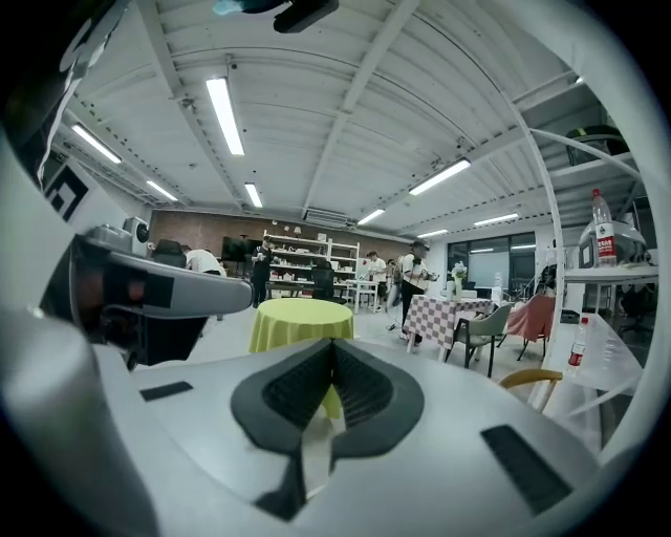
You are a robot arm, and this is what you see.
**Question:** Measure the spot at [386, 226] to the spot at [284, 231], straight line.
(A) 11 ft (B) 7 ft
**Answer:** A

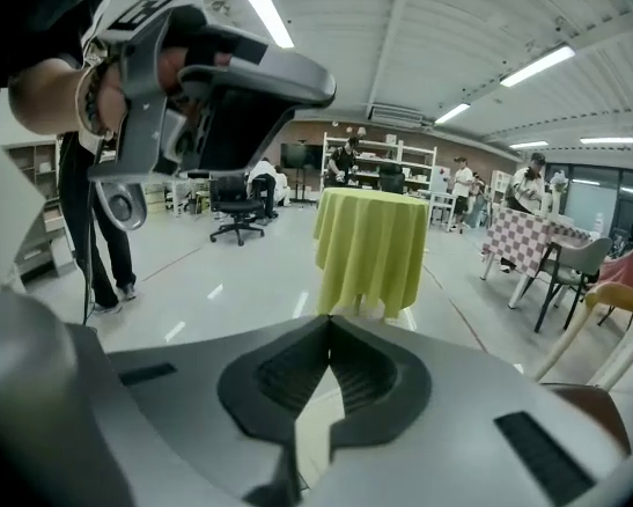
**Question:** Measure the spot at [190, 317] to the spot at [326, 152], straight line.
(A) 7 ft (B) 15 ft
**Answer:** B

